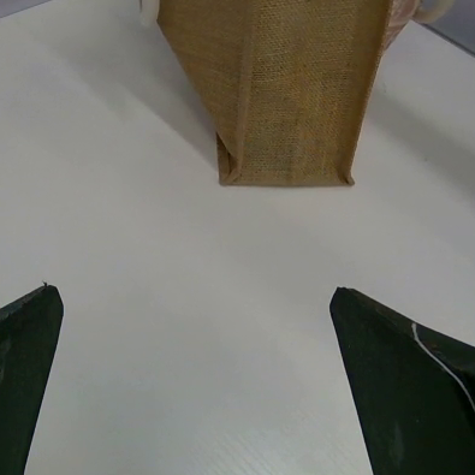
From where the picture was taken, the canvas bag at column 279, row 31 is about 0.385m away.
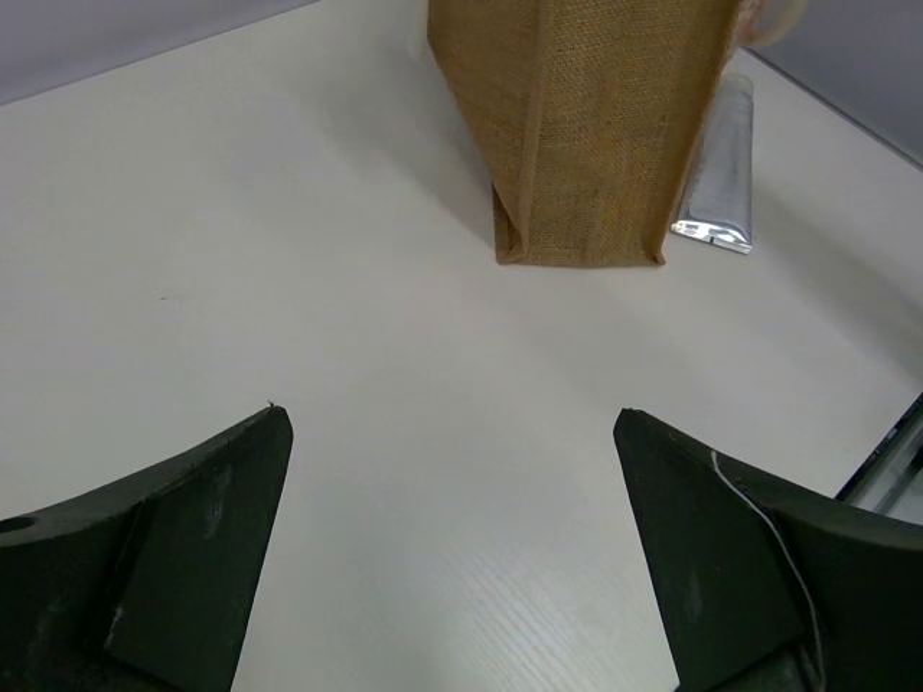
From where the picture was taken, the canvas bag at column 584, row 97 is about 0.372m away.
